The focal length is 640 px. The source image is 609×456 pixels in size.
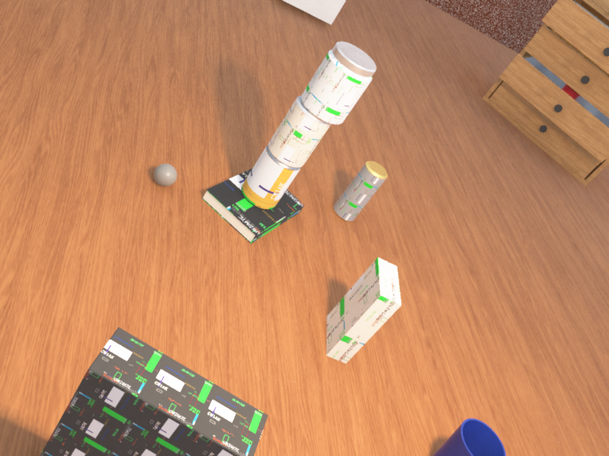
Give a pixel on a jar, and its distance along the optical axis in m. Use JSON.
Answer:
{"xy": [338, 83], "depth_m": 1.022}

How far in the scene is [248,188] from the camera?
1180 mm

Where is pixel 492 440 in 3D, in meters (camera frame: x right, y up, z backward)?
(0.282, -0.319, -0.962)

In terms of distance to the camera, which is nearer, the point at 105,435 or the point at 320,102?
the point at 105,435

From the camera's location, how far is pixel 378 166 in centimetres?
131.6

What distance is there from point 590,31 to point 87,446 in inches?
79.98

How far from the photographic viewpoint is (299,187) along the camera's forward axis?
136.4cm

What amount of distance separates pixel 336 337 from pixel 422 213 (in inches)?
24.65

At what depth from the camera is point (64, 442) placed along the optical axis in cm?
61.3

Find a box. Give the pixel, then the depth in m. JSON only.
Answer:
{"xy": [363, 310], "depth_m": 0.987}

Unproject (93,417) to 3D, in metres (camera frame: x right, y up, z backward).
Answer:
(-0.192, -0.173, -0.582)

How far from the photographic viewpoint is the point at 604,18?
2467mm

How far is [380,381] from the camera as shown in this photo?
3.497 ft

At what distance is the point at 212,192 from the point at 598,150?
1602mm

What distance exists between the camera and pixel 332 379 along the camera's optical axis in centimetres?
101.1

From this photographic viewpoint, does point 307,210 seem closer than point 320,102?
No

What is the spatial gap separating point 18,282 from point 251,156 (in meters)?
0.615

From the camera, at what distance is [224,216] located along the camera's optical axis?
1154mm

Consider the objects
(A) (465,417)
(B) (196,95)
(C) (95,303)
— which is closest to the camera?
(C) (95,303)
